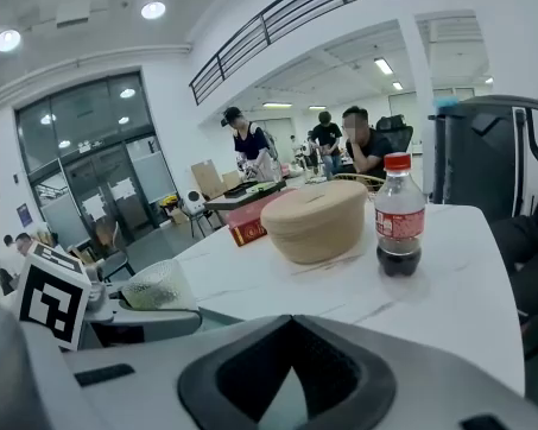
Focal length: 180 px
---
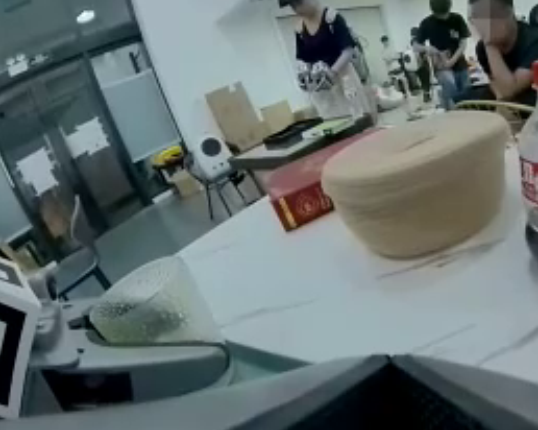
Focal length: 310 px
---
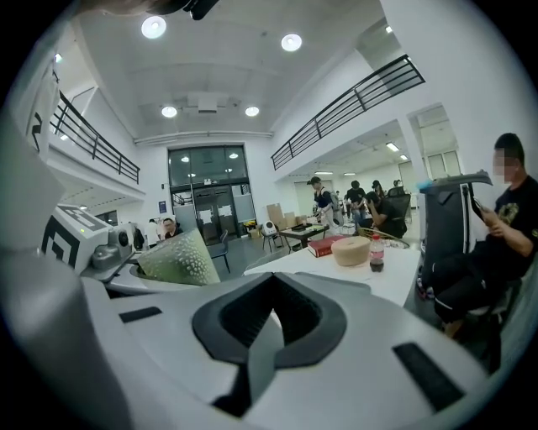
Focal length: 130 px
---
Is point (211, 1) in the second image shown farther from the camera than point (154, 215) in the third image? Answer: yes
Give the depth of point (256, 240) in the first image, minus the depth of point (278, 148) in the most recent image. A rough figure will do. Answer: -5.2 meters
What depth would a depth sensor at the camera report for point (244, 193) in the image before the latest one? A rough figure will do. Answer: about 3.4 meters
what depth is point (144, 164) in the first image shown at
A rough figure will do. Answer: about 4.4 meters
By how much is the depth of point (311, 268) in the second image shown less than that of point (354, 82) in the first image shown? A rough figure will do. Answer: 3.6 meters
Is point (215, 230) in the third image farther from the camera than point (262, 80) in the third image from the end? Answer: yes
